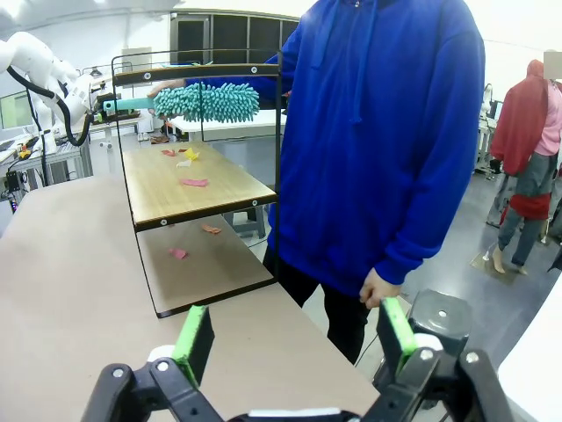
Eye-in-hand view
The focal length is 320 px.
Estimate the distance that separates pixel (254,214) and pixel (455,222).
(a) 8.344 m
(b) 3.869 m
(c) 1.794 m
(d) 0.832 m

(c) 1.794 m

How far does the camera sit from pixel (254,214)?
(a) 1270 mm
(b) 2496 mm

(b) 2496 mm

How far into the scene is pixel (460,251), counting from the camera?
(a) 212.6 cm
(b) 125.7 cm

(a) 212.6 cm

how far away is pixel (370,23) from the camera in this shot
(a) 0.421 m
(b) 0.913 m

(a) 0.421 m

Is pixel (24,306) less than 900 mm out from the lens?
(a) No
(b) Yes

(b) Yes

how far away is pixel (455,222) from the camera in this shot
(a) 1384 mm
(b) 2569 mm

(b) 2569 mm

